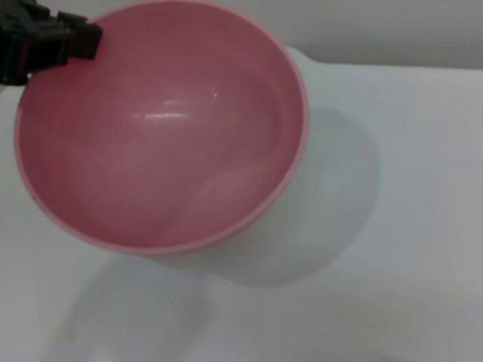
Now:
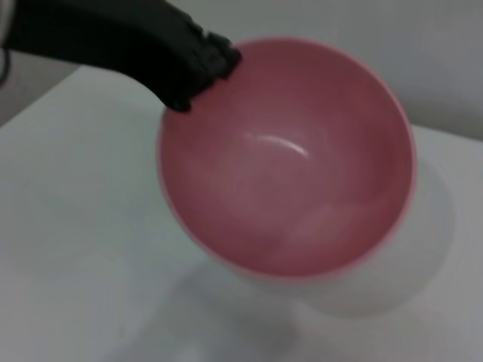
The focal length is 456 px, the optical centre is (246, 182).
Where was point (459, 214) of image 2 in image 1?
[428, 142]
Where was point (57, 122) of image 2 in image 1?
out of view
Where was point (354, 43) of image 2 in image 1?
out of view
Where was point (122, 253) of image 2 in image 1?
[71, 251]
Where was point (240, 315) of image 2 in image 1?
[201, 293]
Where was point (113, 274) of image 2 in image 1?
[62, 275]
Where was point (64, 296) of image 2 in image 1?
[11, 307]
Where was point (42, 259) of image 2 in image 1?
out of view
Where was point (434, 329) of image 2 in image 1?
[415, 269]
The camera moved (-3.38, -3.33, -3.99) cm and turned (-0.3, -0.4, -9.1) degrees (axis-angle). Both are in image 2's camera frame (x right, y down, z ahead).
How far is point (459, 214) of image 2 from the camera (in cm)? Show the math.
In image 1: (428, 142)
Lens distortion: small
With the camera's turn undone = (428, 142) rotated by (0.3, 0.4, 9.1) degrees = (436, 169)
Parallax in y = 169 - 214 = -45 px
Pixels from centre = 169 - 182 = -13 px
Depth = (focal length * move down - pixels from centre * move ahead) / parallax = (456 * (-3.33) - (-13) * (-3.99)) / (-45) = (-1518.48 - 51.87) / (-45) = -1570.35 / (-45) = 34.9 cm
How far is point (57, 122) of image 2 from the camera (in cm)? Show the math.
In image 1: out of view, so can't triangulate
Depth ≈ 57.9 cm
